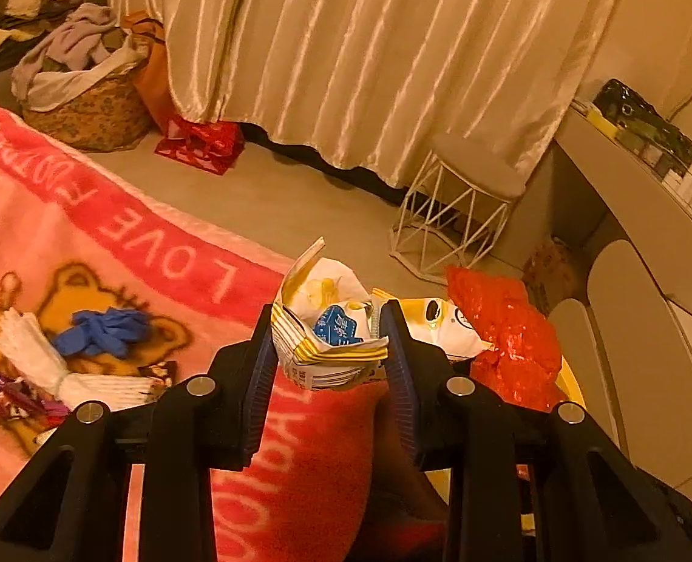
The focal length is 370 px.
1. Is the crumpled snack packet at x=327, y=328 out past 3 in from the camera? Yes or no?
Yes.
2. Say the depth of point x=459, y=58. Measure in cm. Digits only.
108.5
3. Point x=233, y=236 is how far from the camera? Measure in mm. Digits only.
413
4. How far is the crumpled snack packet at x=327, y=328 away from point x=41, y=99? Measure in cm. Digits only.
143.2
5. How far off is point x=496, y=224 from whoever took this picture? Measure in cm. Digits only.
130.6
